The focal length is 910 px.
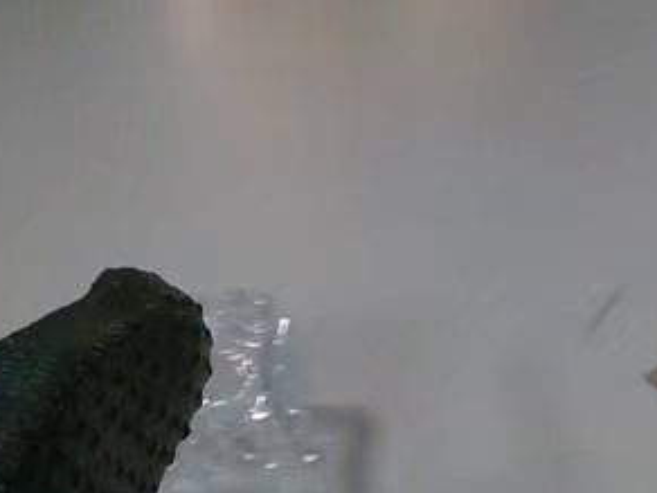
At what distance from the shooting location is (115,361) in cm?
8.5

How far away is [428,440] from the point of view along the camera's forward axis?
256 millimetres

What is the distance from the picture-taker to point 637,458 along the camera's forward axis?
23.7 cm

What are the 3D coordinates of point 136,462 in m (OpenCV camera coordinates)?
(-0.018, 0.020, 0.086)

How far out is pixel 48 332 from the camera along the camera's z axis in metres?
0.085

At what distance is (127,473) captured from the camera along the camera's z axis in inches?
3.33

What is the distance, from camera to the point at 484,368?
28.0cm

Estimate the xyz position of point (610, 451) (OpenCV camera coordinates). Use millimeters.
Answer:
(77, 56, 241)

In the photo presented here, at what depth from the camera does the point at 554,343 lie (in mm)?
284

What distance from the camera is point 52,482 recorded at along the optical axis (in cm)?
7.2

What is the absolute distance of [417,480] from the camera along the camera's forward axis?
0.800 ft
